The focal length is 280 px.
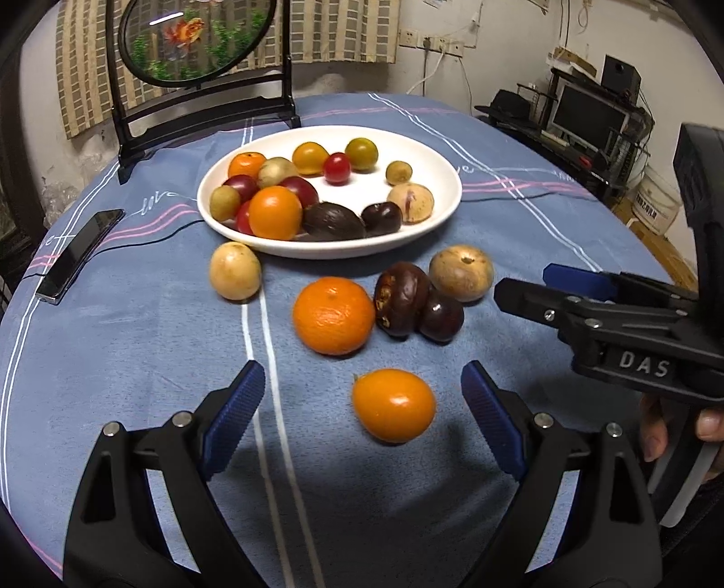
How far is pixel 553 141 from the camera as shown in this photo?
845 mm

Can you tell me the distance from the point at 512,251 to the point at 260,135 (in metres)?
0.436

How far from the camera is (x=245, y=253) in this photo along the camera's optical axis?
0.541 feet

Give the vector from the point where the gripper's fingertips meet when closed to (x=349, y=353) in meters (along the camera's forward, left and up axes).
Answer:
(0.025, 0.007, -0.003)

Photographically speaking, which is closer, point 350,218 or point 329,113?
point 350,218

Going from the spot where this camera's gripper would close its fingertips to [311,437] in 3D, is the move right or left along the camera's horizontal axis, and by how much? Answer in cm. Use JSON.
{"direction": "left", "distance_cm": 2.5}

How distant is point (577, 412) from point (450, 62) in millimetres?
1432

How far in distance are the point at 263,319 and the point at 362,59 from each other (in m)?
1.088

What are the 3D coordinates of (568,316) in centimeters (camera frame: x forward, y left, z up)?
(8.7, -8.2, -1.2)

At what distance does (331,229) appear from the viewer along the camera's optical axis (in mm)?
179

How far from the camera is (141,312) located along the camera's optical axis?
0.161 meters

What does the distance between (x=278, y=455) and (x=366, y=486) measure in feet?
0.149

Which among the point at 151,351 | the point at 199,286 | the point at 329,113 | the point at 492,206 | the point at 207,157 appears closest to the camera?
the point at 151,351

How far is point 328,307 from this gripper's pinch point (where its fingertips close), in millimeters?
30

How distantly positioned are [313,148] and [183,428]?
275 mm

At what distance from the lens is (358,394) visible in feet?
0.390

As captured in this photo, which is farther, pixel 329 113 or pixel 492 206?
pixel 329 113

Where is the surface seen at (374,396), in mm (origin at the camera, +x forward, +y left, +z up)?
(114, -6, -47)

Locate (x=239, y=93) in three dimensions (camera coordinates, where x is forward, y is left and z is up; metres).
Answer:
(0.831, 0.487, 0.767)

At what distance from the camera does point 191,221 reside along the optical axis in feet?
0.714

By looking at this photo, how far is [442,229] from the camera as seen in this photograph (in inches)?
9.36

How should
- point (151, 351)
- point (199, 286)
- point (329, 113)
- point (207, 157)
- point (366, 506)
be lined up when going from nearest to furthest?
1. point (366, 506)
2. point (151, 351)
3. point (199, 286)
4. point (207, 157)
5. point (329, 113)

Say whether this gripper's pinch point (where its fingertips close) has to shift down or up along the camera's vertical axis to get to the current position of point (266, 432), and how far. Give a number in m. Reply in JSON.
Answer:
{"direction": "down", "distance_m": 0.040}

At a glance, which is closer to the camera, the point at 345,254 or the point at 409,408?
the point at 409,408

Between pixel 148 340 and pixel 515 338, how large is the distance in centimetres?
25.0

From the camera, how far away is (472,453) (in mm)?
116

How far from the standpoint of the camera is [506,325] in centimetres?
17.1
